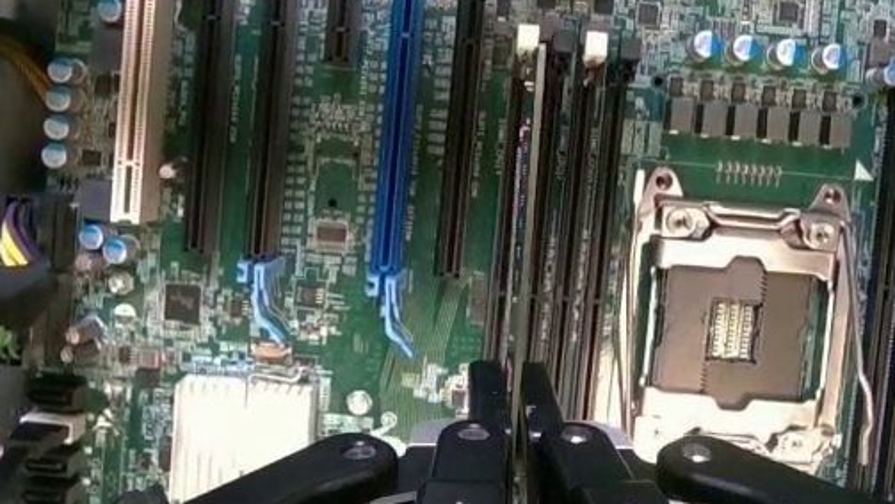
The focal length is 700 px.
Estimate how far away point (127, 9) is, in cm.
21.4
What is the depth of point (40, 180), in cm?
23.1
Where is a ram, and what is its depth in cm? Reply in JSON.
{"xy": [527, 195], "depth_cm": 22.7}
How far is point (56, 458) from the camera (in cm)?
22.7
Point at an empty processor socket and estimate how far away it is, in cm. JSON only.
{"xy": [741, 321], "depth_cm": 23.1}
